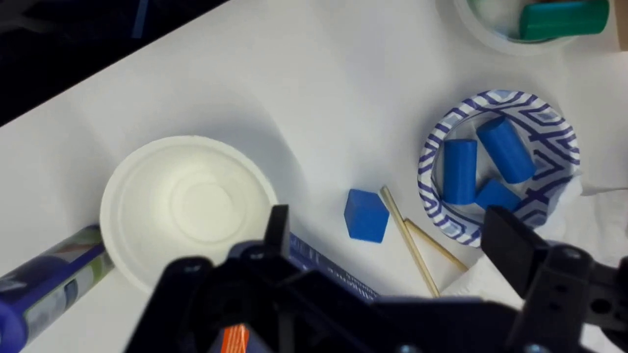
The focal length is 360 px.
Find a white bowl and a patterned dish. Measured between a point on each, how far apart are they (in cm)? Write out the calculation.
White bowl: at (142, 191), depth ≈ 33.6 cm
Patterned dish: at (426, 172), depth ≈ 33.6 cm
Difference in the image plane ≈ 26.6 cm
Depth difference = 33.6 − 33.6 = 0.0 cm
Total distance = √(difference in the image plane² + depth difference²) = √(26.6² + 0.0²) = 26.6 cm
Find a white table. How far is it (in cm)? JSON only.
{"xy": [323, 88], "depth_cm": 34.7}
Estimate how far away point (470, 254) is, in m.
0.391
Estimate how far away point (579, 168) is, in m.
0.342
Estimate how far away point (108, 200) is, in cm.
31.5
